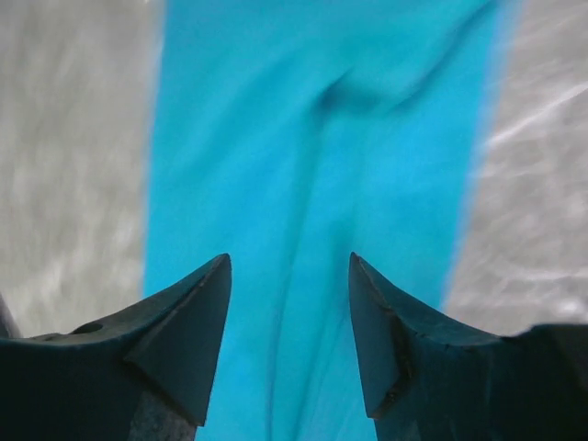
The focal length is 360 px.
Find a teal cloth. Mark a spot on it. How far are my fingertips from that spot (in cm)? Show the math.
Where the fingertips would meet: pixel (288, 263), depth ~ 14.9 cm
Teal cloth: pixel (317, 123), depth ~ 24.7 cm
Ahead = object depth - fingertip depth = 24.7 - 14.9 = 9.8 cm
Right of the fingertips ~ 1.6 cm
Down from the fingertips ~ -8.3 cm
Straight-line distance = sqrt(ahead**2 + right**2 + down**2) = sqrt(9.8**2 + 1.6**2 + (-8.3)**2) = 12.9 cm
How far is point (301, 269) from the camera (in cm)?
27.2
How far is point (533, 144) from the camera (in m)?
0.24
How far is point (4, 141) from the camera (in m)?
0.27
